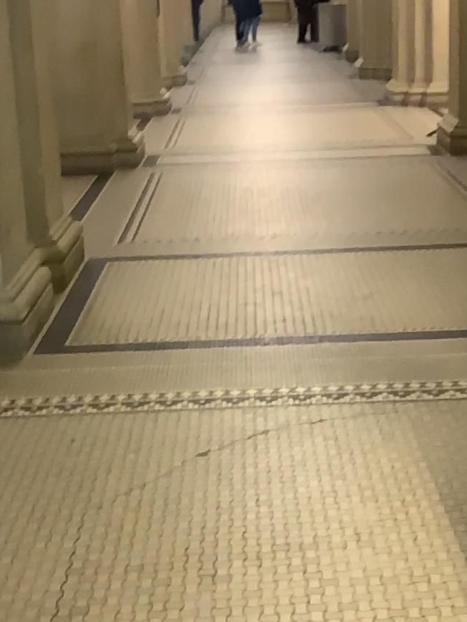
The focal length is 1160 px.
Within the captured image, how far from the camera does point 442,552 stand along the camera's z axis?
316 cm

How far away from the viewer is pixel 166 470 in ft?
12.3

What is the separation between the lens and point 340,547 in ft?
10.6

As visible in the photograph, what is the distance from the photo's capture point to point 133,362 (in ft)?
15.5

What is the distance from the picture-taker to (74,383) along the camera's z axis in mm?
4535

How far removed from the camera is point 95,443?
13.1 ft
